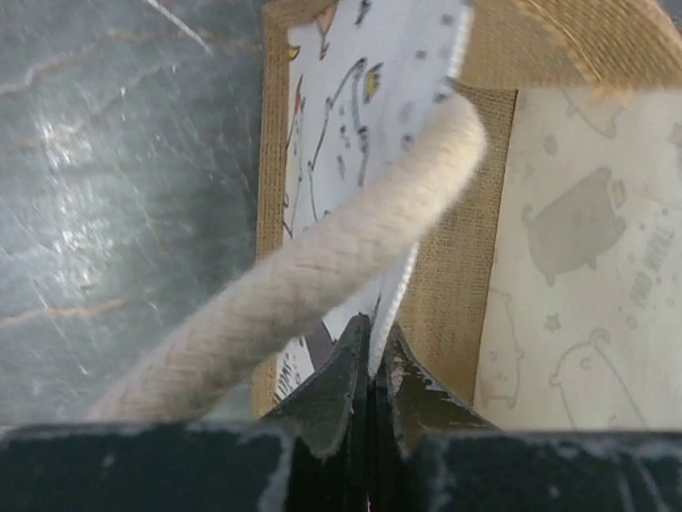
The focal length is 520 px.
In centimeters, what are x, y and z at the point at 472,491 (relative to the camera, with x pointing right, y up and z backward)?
(0.8, -1.4, -3.1)

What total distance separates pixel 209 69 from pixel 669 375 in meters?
0.215

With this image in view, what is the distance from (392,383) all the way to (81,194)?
7.14 inches

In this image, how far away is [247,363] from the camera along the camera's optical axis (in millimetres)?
94

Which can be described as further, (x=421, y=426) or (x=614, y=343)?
(x=614, y=343)

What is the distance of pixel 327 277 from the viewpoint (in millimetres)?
95

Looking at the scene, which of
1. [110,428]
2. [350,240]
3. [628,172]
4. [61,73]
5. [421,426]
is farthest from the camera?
[61,73]

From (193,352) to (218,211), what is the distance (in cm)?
15.7

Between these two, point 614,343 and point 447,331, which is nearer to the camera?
point 614,343

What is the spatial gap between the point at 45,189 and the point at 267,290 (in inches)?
6.63

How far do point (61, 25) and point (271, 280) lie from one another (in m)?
0.171

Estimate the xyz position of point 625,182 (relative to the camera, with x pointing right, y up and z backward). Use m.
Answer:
(0.108, 0.028, -0.186)

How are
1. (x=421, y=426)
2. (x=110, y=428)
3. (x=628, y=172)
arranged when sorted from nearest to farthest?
(x=110, y=428), (x=421, y=426), (x=628, y=172)

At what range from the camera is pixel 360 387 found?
9.5cm

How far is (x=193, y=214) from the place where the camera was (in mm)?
238

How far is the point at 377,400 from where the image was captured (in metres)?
0.089

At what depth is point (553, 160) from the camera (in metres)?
0.221

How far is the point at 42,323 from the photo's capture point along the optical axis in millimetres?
234

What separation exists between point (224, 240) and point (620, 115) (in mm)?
176

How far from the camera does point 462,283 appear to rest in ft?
0.860

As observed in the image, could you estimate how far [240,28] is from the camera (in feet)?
0.724

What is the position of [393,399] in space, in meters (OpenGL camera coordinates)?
(0.009, -0.025, -0.088)

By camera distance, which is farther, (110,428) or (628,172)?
(628,172)
